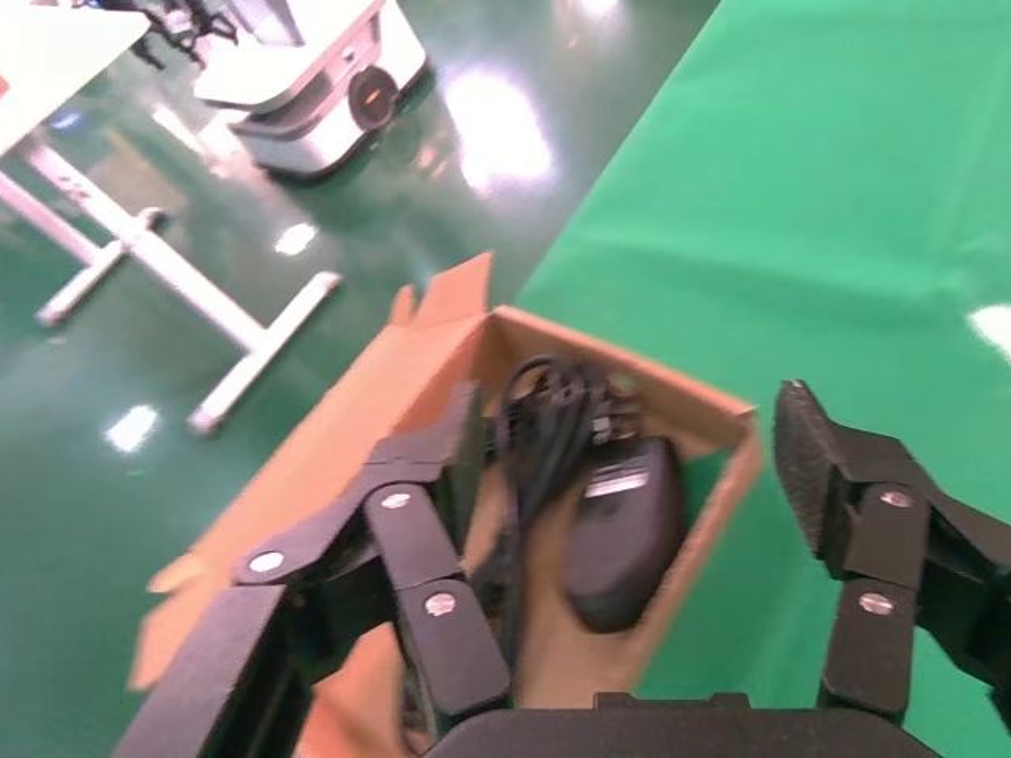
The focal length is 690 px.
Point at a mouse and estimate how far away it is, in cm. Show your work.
Location: (624, 532)
Opposite edges: (602, 633), (653, 437)
Apparent span = √((653 − 602)² + (633 − 437)²) = 203 px
Actual span ≈ 10.1 cm
Distance = focal length × actual span ÷ apparent span = 690 × 10.1 ÷ 203 = 34.3 cm
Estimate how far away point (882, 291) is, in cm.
40.1
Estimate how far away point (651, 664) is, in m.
0.33
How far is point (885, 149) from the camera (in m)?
0.46
